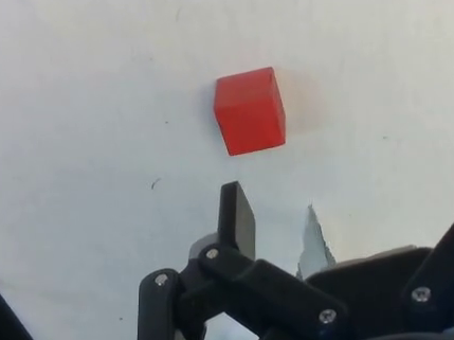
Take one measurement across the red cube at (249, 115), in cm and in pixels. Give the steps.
True size ≈ 6.6 cm
Opposite edges: (240, 73), (257, 149)
Apparent size = √((257 − 240)² + (149 − 73)²) = 78 px
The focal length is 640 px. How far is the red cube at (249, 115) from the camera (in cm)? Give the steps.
Distance = focal length × true size / apparent size = 640 × 6.6 / 78 = 54.2 cm
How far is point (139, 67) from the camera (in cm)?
54.8
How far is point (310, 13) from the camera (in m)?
0.515
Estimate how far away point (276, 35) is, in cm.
52.7
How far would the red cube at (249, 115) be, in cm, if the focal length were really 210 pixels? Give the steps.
Distance = focal length × true size / apparent size = 210 × 6.6 / 78 = 17.8 cm
